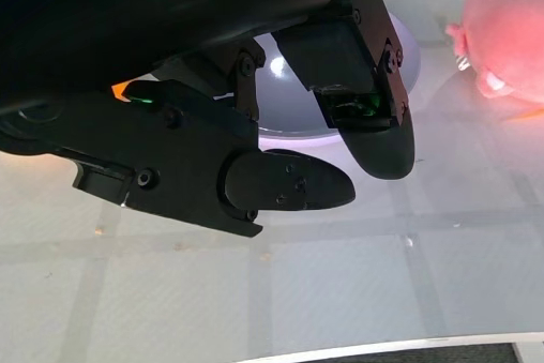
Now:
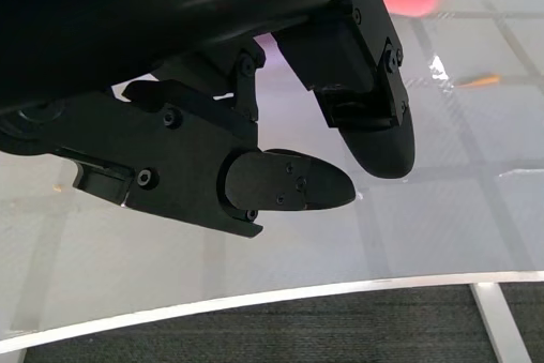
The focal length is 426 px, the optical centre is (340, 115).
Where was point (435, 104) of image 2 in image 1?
[482, 140]
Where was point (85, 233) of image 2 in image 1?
[126, 282]
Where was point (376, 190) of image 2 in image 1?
[426, 235]
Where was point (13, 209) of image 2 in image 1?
[54, 253]
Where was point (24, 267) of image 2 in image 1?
[65, 318]
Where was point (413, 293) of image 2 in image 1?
hidden
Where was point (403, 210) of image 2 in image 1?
[456, 259]
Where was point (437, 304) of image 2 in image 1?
hidden
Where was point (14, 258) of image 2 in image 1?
[55, 308]
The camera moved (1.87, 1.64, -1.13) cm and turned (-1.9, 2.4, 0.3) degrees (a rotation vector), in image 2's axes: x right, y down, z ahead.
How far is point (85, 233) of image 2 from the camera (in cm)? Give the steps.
In image 1: (126, 282)
Lens distortion: small
With the camera's turn undone = (126, 282) rotated by (1.9, -2.4, -0.3) degrees = (107, 271)
Disparity in y = 271 - 233 = 38 px
Pixels from centre = 271 - 115 = 156 px
Depth = (focal length × move down - pixels from centre × move ahead) / disparity = (426 × 1.64 - 156 × (-1.13)) / 38 = (698.64 - (-176.28)) / 38 = 874.92 / 38 = 23.0 cm
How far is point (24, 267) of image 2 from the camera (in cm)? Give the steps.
In image 1: (65, 318)
Lens distortion: too large to triangulate
Estimated depth ≈ 21.7 cm
